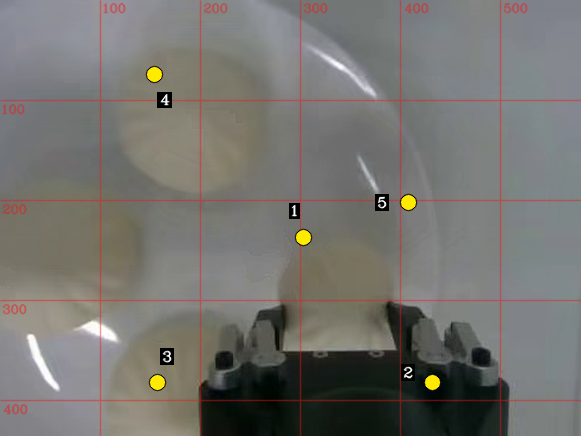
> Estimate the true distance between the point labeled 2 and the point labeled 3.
16.2 centimetres
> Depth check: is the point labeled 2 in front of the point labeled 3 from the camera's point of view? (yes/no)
Yes.
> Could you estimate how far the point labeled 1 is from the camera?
About 24.9 centimetres from the camera.
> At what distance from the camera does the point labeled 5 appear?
24.9 centimetres from the camera.
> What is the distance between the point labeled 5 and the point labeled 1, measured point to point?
Best guess: 7.3 centimetres.
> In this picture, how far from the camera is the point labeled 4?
22.0 centimetres from the camera.
